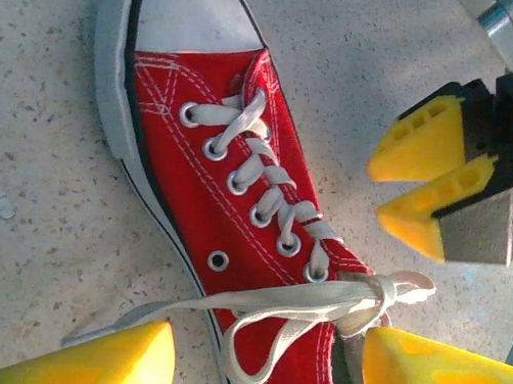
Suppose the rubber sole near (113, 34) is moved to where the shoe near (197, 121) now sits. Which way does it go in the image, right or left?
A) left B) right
B

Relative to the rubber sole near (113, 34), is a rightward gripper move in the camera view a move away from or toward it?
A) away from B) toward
A

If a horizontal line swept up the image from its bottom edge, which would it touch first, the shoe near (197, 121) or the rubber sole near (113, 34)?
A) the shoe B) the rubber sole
A

